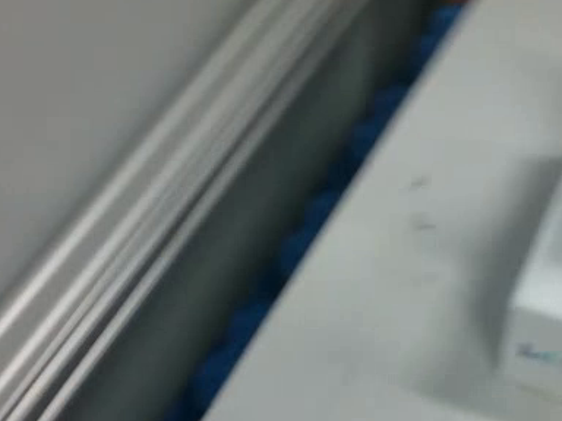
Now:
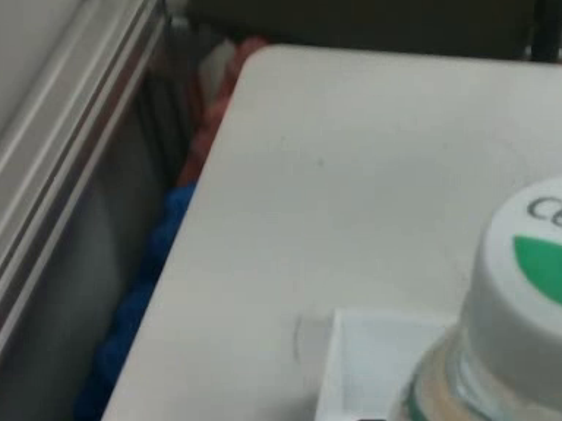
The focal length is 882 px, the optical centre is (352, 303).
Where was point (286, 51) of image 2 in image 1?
out of view
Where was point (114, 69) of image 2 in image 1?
out of view
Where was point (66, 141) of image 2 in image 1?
out of view
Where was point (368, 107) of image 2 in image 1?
out of view
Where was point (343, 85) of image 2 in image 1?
out of view
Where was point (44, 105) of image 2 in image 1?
out of view
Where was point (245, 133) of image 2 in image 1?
out of view
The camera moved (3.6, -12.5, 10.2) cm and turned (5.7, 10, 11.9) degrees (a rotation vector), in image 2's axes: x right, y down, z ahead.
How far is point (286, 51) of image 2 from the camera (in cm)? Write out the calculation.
Match in image 1: out of view, so can't triangulate
Estimated depth ≈ 75.3 cm
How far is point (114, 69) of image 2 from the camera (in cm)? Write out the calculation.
Match in image 1: out of view, so can't triangulate
Estimated depth ≈ 77.0 cm
